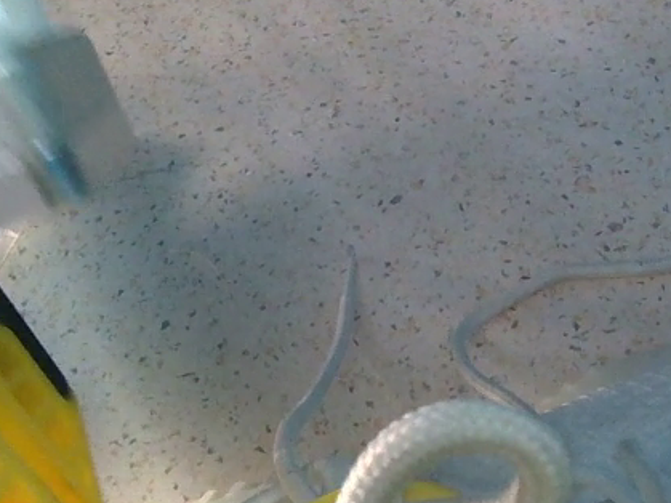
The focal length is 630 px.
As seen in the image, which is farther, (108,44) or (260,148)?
(108,44)

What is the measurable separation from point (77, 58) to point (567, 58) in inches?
8.64

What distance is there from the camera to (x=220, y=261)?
0.866 ft

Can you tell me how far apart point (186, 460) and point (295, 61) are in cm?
18.9

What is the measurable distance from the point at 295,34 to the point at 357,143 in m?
0.08

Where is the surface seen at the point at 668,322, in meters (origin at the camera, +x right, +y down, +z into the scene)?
(0.115, 0.025, 0.206)

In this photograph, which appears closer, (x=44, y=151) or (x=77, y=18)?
(x=44, y=151)

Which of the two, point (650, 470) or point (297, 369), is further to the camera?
point (297, 369)

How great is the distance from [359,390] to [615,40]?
188 millimetres

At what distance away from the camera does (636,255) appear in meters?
0.22

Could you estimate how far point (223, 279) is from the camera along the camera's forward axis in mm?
260

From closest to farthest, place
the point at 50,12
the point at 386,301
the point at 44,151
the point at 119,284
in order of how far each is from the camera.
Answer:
the point at 44,151, the point at 386,301, the point at 119,284, the point at 50,12

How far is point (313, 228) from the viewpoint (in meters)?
0.26

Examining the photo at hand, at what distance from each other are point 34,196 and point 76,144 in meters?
0.01

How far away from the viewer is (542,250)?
0.23 m

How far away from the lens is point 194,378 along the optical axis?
0.24 meters

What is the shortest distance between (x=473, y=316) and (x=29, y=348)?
5.58 inches

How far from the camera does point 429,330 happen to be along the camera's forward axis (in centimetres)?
22.7

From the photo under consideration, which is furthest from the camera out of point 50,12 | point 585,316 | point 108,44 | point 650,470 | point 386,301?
point 50,12

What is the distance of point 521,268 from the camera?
23.0 cm

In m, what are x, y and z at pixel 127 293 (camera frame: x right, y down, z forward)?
(-0.086, 0.018, 0.268)

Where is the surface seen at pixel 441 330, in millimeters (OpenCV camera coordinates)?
(39, 29, 226)

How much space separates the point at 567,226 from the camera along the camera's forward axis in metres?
0.23
